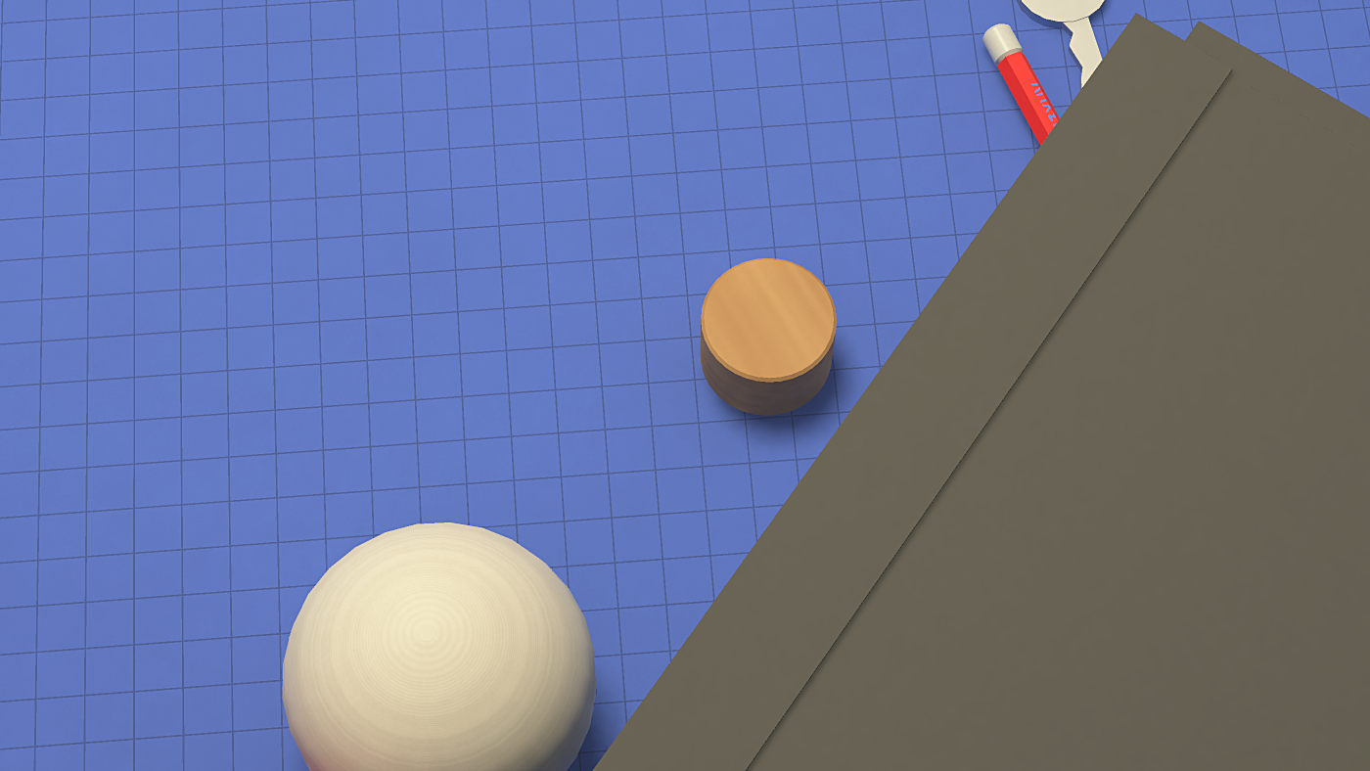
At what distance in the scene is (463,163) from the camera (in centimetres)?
64.8

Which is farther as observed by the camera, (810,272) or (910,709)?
(810,272)

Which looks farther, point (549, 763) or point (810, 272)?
point (810, 272)

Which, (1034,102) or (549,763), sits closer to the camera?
(549,763)

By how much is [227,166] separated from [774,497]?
15.9 centimetres

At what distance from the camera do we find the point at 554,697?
1.776ft

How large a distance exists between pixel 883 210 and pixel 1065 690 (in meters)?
0.381

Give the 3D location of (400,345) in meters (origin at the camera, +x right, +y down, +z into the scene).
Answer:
(-0.068, -0.009, 0.629)

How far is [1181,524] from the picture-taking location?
277 millimetres

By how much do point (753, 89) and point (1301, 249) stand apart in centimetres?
37.5

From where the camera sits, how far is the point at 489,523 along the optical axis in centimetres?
61.2

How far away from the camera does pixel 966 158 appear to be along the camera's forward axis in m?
0.649

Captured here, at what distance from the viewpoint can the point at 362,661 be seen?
0.533 metres

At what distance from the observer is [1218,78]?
297 millimetres

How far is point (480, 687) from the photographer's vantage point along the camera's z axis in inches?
20.92

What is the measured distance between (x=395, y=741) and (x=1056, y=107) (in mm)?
240

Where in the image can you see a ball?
[439,658]

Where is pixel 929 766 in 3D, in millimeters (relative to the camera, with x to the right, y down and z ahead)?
(25, 39, 267)
